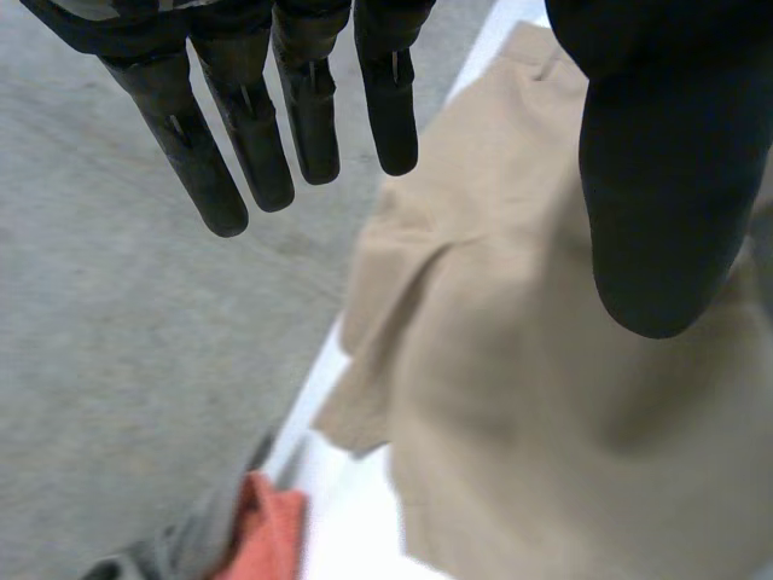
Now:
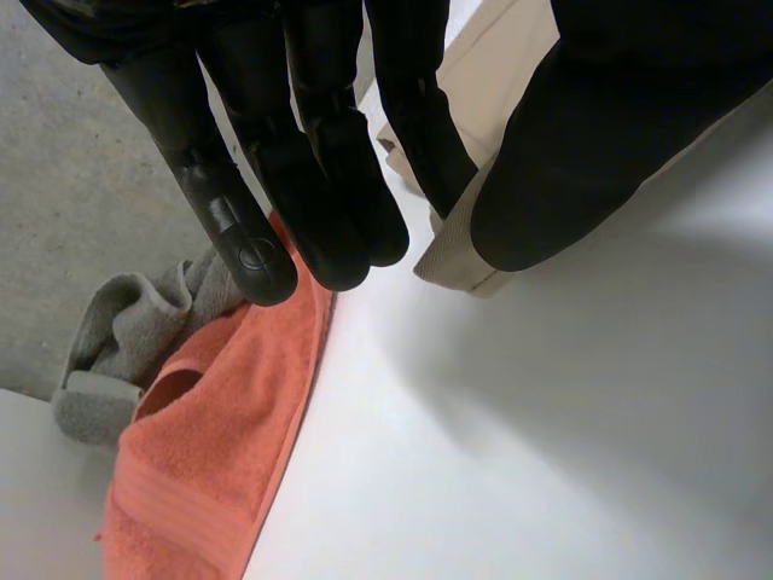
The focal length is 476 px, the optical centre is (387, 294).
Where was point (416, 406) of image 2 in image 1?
out of view
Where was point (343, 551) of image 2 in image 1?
out of view
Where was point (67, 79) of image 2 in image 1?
[71, 367]
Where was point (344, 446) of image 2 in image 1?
out of view
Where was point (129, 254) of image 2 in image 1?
[113, 514]
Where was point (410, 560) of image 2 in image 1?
out of view
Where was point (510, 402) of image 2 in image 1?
out of view
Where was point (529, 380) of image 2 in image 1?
out of view
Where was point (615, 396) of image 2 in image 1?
out of view
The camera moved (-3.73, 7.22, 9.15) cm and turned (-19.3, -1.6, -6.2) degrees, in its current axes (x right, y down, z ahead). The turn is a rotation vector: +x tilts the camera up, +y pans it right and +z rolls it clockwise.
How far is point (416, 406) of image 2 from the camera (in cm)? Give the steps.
Match in image 1: out of view, so can't triangulate
Depth by eye ~ 20.6 cm
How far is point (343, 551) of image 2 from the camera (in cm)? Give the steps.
Match in image 1: out of view, so can't triangulate
Depth by eye ~ 20.0 cm
